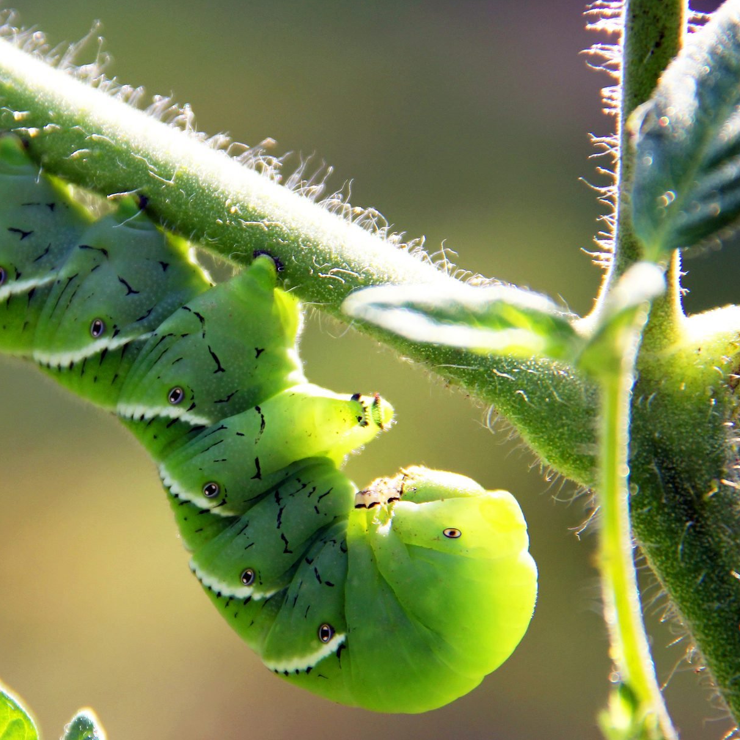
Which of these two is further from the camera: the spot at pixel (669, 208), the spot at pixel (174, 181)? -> That's the spot at pixel (174, 181).
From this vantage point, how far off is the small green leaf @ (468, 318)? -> About 0.089 metres from the camera.
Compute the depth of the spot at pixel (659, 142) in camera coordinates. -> About 0.095 metres.
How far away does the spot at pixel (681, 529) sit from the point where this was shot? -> Close to 0.107 metres.
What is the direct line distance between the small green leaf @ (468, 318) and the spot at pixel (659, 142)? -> Somewhere around 0.021 metres.
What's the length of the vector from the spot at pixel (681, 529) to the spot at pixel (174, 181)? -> About 0.053 metres, straight-line.
